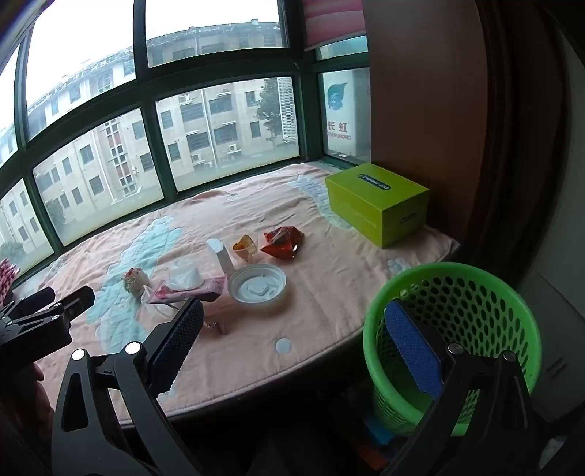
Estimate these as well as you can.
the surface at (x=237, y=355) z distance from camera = 269 millimeters.
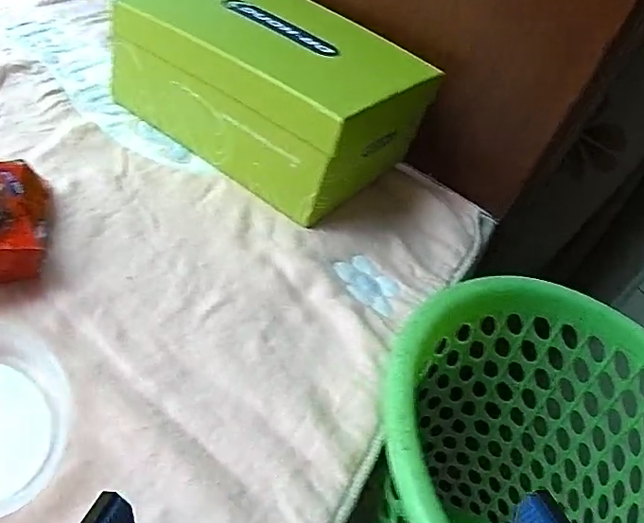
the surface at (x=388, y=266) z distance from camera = 382 millimeters.
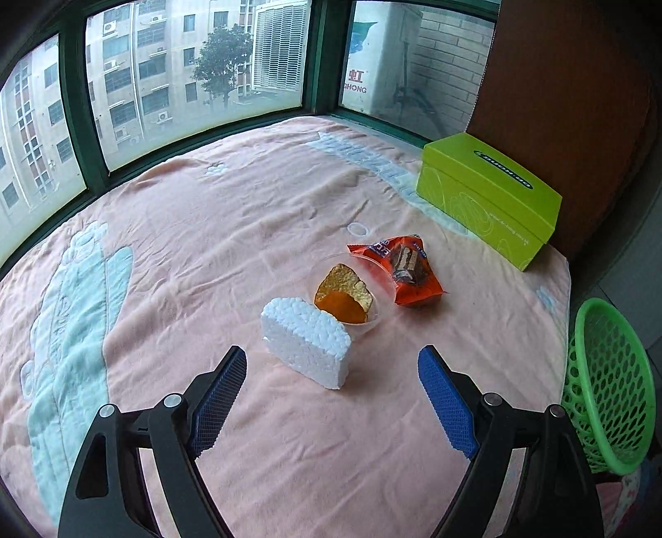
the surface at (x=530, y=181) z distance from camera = 269 millimeters.
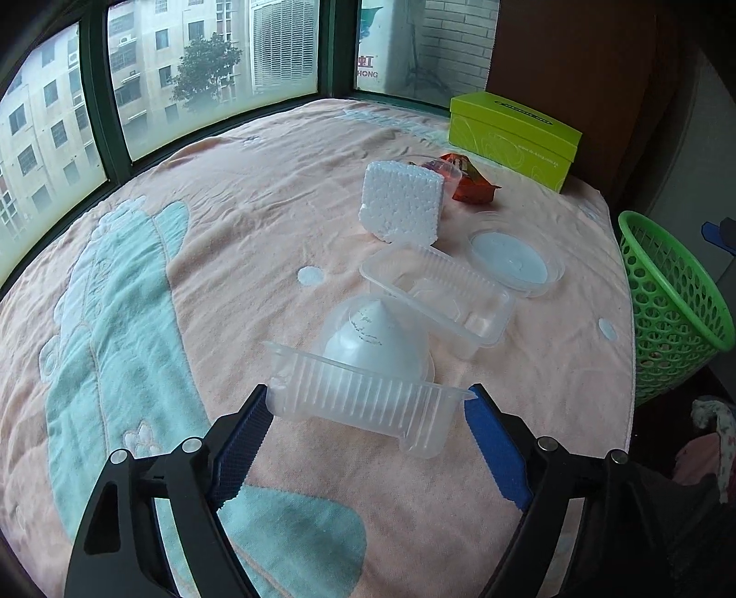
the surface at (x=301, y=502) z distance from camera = 111 millimeters.
